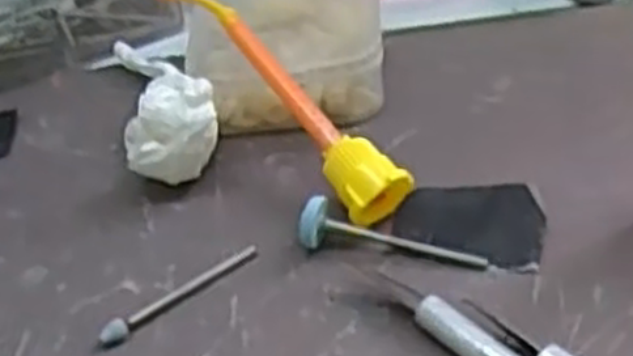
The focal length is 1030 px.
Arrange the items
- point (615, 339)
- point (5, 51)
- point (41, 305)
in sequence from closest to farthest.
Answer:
point (615, 339) → point (41, 305) → point (5, 51)

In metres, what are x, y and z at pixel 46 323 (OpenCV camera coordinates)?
(-0.064, 0.035, 0.254)

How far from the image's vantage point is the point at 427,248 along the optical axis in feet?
0.83

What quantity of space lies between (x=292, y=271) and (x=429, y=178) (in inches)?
1.79

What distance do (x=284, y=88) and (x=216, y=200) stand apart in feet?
0.12

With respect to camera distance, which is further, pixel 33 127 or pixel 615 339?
pixel 33 127

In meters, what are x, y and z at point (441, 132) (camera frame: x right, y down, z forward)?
(0.035, -0.013, 0.284)

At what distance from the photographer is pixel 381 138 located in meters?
0.28

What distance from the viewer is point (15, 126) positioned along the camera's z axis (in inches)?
12.32

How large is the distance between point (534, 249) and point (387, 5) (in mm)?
119

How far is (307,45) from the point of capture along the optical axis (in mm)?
301

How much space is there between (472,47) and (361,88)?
1.68 inches

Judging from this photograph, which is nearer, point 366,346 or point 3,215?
point 366,346

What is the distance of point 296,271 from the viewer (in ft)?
0.83

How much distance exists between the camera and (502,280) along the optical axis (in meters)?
0.24

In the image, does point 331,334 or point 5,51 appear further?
point 5,51

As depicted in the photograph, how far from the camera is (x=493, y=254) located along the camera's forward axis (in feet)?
0.81

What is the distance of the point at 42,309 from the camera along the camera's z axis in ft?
0.84

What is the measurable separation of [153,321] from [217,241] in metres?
0.03

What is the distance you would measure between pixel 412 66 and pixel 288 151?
1.95 inches

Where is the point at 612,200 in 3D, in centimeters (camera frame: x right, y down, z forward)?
(7.5, 0.6, 25.4)

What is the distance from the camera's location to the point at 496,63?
1.004ft

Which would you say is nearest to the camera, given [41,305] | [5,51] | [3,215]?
[41,305]
